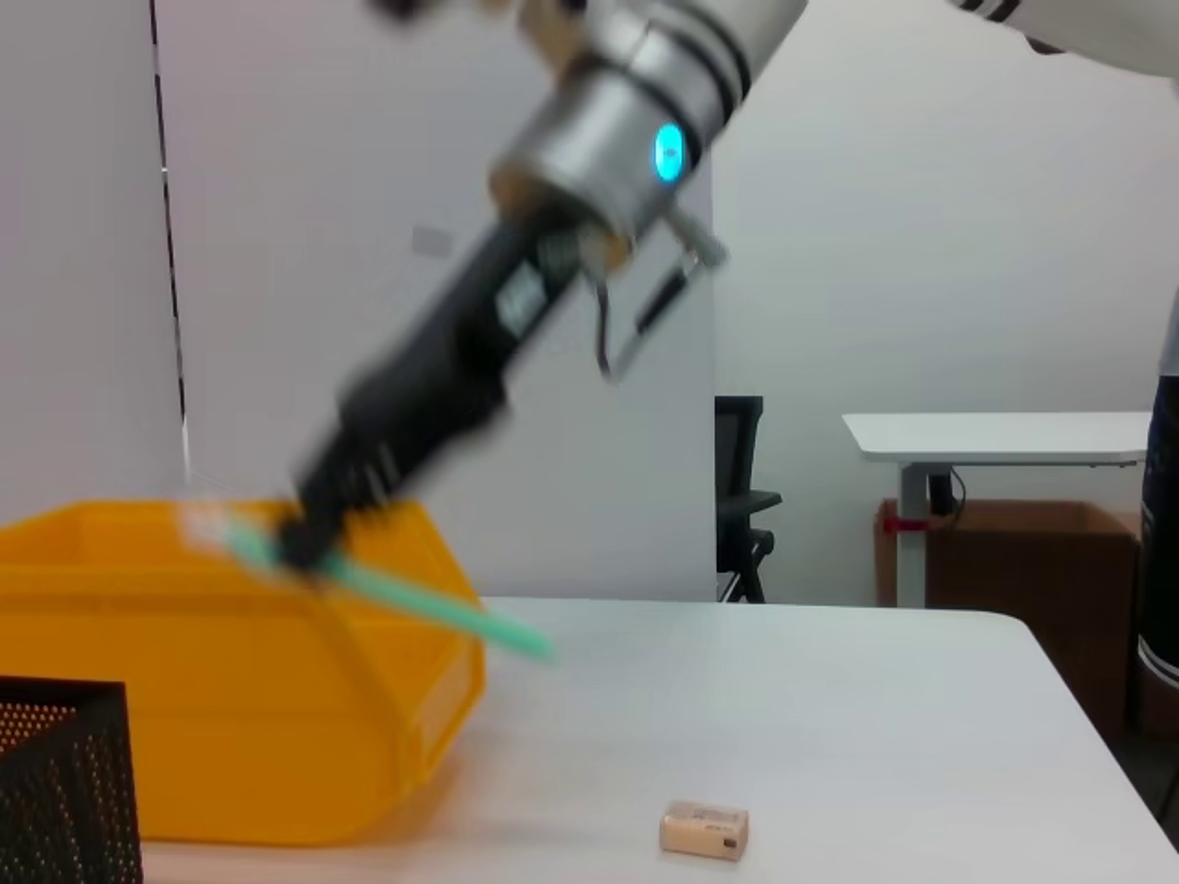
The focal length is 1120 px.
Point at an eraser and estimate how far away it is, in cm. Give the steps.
Location: (704, 829)
Edges: (660, 824), (747, 837)
Size in the image = sqrt((747 - 660)**2 + (837 - 824)**2) = 88 px
Real size ~ 3.4 cm
Distance from the camera = focal length * real size / size in the image = 1120 * 3.4 / 88 = 43.3 cm
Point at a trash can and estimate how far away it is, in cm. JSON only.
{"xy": [223, 719], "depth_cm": 45.2}
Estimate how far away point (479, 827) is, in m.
0.476
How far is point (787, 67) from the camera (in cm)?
249.7
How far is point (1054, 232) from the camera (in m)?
2.480
